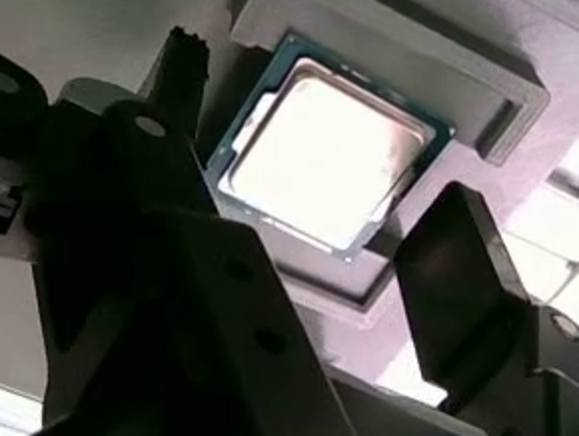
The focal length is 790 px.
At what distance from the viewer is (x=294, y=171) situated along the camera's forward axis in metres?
0.15

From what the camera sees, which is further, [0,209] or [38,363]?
[38,363]

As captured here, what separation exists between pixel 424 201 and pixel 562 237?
0.04 m

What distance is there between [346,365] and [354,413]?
0.372 feet

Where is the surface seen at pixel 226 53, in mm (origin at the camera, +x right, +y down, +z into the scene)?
(-12, -32, 152)

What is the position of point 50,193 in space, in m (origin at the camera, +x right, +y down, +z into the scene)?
(-0.034, -0.004, 0.112)

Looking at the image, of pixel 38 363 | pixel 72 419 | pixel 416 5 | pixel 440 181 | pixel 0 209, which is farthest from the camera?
pixel 38 363

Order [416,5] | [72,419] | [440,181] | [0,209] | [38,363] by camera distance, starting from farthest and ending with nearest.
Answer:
[38,363] → [440,181] → [416,5] → [0,209] → [72,419]

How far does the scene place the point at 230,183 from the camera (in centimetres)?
15.5

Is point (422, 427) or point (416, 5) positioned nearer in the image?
point (422, 427)

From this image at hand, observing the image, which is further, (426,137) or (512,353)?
(426,137)

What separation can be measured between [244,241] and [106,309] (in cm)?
2.0

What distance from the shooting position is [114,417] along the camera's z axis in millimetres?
77

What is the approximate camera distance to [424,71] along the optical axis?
0.478 ft

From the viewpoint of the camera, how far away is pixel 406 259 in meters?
0.16

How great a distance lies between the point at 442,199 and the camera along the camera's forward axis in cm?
15.4

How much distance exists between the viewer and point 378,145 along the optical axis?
15.1 centimetres

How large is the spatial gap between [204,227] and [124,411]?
2.6 cm

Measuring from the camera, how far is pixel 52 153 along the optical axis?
0.11m

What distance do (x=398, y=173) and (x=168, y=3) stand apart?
55 mm

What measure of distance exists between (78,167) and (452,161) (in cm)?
8.3

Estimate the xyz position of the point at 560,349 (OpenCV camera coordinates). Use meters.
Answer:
(0.039, 0.019, 0.117)

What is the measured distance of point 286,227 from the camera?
163mm
